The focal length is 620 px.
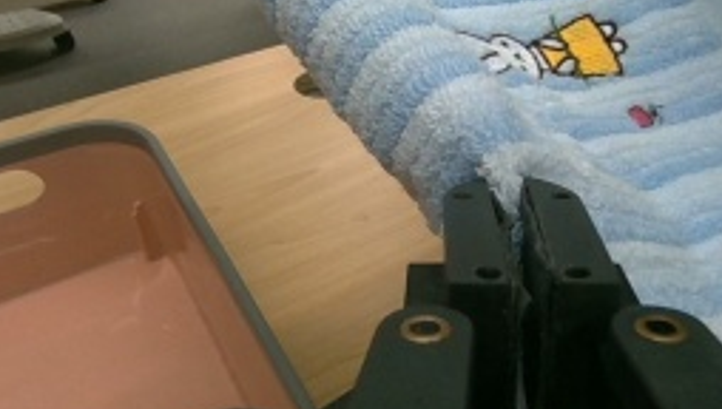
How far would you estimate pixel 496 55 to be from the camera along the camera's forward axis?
6.87 inches

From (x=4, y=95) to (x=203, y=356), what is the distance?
5.208ft

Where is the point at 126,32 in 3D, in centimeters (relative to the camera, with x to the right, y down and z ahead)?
(-67.6, -50.5, 189.1)

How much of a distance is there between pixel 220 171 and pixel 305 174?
0.192ft

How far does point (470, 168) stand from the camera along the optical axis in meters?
0.122

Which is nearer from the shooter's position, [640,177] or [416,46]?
[416,46]

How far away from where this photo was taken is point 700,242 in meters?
0.157

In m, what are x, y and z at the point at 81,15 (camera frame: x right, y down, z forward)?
(-0.842, -0.578, 1.982)

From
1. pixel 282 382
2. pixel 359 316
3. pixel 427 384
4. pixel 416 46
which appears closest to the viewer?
pixel 427 384

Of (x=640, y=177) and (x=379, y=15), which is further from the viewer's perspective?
(x=640, y=177)

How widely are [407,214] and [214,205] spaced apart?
12.4cm

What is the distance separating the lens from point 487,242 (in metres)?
0.087

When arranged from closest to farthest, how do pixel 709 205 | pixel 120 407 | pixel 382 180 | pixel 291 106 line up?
pixel 709 205 < pixel 120 407 < pixel 382 180 < pixel 291 106

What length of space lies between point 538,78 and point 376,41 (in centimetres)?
5.8

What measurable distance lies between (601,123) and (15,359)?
300 mm

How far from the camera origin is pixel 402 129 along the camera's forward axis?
0.435 ft

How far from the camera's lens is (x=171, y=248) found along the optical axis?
1.178ft

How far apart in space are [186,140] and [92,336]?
0.580 ft

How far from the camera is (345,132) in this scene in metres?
0.468

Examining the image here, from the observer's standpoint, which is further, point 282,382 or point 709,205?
point 282,382

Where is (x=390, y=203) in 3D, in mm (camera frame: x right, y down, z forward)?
(21, -1, 405)

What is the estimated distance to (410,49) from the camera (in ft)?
0.434

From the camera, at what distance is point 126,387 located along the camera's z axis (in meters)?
0.308
